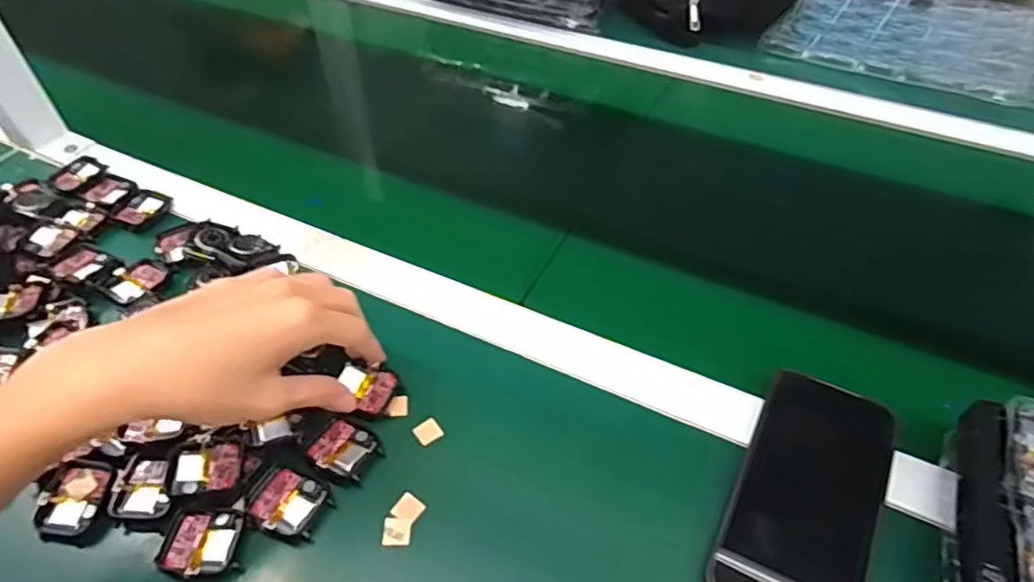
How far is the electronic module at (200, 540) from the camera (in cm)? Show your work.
Endpoints: (156, 564), (244, 515)
Physical span ~ 5.8 cm
Span in pixels = sqrt((244 - 156)**2 + (564 - 515)**2) = 101 px
Focal length ~ 620 px
Depth = focal length * physical span / span in pixels = 620 * 5.8 / 101 = 35.6 cm
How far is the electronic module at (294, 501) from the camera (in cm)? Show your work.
Endpoints: (250, 491), (320, 518)
Physical span ~ 4.5 cm
Span in pixels = sqrt((320 - 250)**2 + (518 - 491)**2) = 75 px
Depth = focal length * physical span / span in pixels = 620 * 4.5 / 75 = 37.2 cm
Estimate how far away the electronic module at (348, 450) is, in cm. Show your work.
Endpoints: (304, 441), (354, 483)
Physical span ~ 4.1 cm
Span in pixels = sqrt((354 - 304)**2 + (483 - 441)**2) = 65 px
Depth = focal length * physical span / span in pixels = 620 * 4.1 / 65 = 39.1 cm
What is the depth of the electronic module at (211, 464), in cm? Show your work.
Endpoints: (173, 470), (244, 462)
Physical span ~ 4.4 cm
Span in pixels = sqrt((244 - 173)**2 + (470 - 462)**2) = 71 px
Depth = focal length * physical span / span in pixels = 620 * 4.4 / 71 = 38.4 cm
